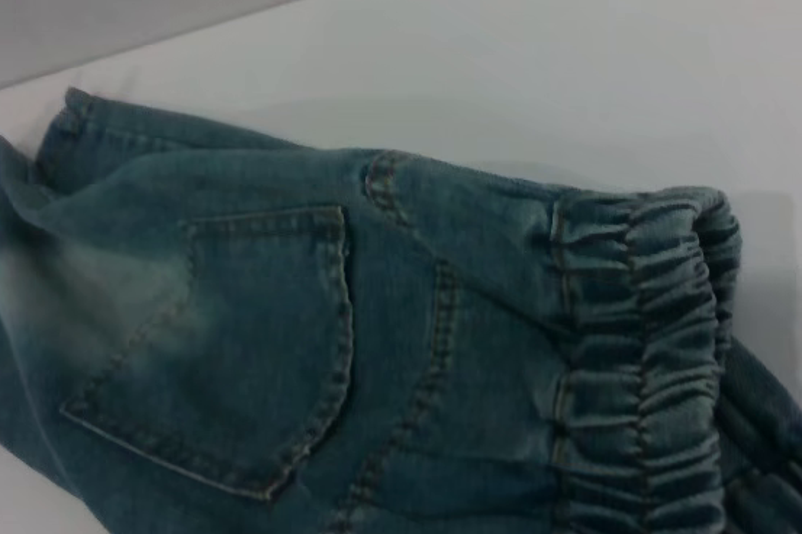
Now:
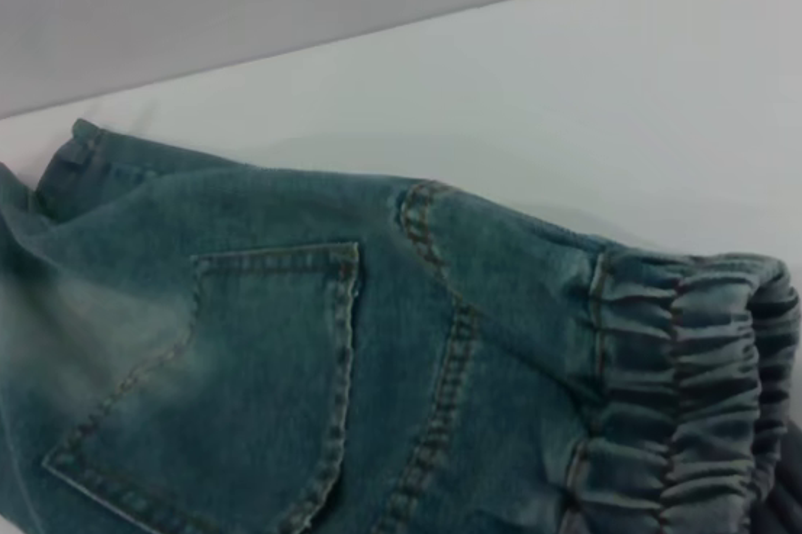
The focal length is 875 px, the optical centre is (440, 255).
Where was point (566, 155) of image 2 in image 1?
[529, 98]
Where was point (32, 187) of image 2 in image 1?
[32, 158]
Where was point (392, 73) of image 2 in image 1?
[363, 24]
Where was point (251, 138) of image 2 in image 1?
[233, 97]
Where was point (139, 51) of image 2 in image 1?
[120, 16]
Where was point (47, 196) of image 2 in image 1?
[46, 165]
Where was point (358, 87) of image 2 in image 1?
[332, 40]
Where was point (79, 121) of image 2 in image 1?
[70, 89]
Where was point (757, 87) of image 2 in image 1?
[706, 21]
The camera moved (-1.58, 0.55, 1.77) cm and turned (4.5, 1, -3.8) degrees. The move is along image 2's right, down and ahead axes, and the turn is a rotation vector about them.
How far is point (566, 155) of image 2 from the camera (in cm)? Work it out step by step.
Match in image 1: (529, 98)
Lens distortion: small
Without the rotation = (529, 98) rotated by (-4.5, -1, 3.8) degrees = (521, 174)
Disparity in x = 521 - 566 = -45 px
Pixels from centre = 521 - 440 = 81 px
Depth = (focal length × move right - pixels from centre × move ahead) / disparity = (875 × (-1.58) - 81 × 1.77) / (-45) = (-1382.5 - 143.37) / (-45) = -1525.87 / (-45) = 33.9 cm
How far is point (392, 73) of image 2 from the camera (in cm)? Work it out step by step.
Match in image 1: (363, 24)
Lens distortion: small
Without the rotation = (363, 24) rotated by (-4.5, -1, 3.8) degrees = (362, 91)
Disparity in x = 362 - 392 = -30 px
Pixels from centre = 362 - 440 = -78 px
Depth = (focal length × move right - pixels from centre × move ahead) / disparity = (875 × (-1.58) - (-78) × 1.77) / (-30) = (-1382.5 - (-138.06)) / (-30) = -1244.44 / (-30) = 41.5 cm
